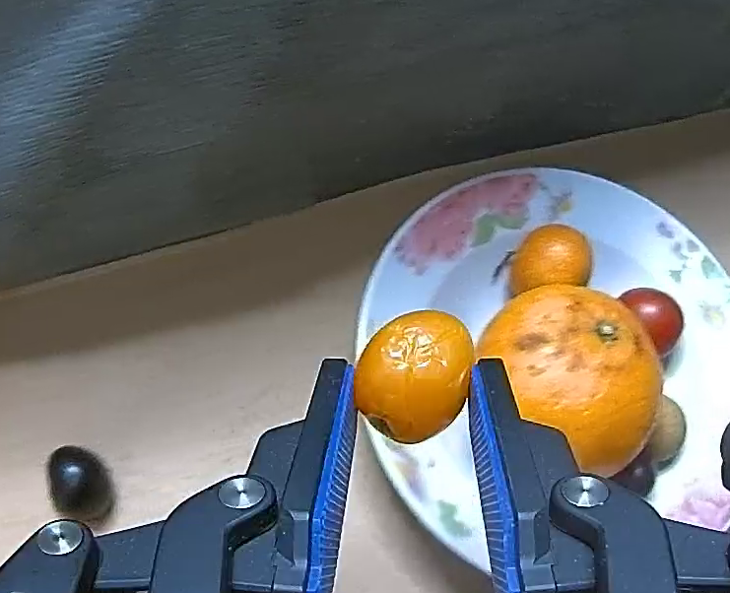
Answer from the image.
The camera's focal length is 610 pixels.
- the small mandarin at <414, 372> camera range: 12cm
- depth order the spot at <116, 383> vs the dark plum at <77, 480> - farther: the spot at <116, 383>
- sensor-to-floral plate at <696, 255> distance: 25cm
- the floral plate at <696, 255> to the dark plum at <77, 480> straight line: 27cm
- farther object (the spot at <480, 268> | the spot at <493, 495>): the spot at <480, 268>
